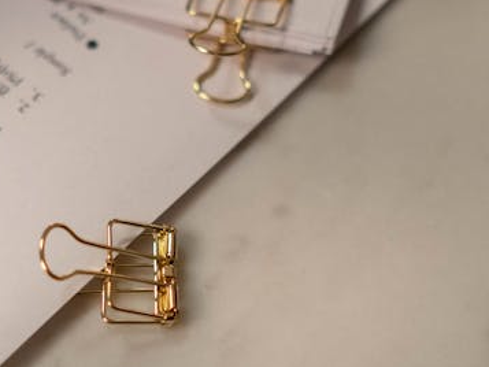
the small gold binder clip located at (129, 270) physical width ... 0.8 in
